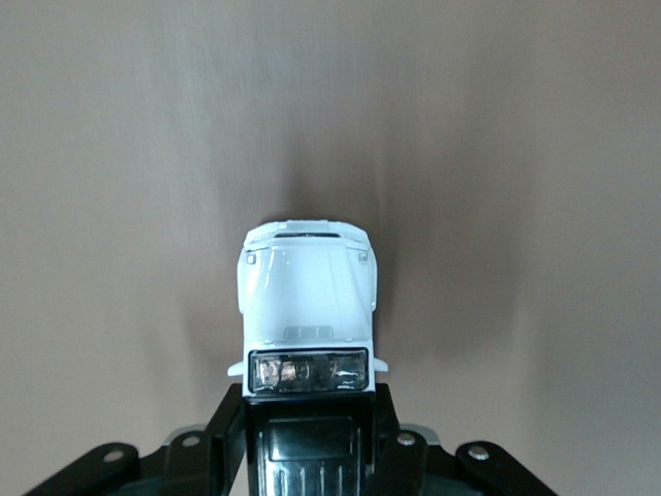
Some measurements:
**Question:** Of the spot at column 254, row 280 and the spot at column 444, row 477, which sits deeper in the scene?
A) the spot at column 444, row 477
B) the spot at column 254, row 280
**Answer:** B)

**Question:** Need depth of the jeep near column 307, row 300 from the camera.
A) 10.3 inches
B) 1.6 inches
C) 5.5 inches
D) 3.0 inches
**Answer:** C)

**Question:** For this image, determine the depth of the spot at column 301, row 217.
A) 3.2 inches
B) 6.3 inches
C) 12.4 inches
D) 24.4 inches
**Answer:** B)

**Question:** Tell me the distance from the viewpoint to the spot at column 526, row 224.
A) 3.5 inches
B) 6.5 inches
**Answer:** B)

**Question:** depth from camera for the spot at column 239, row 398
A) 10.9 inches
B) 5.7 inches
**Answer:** B)

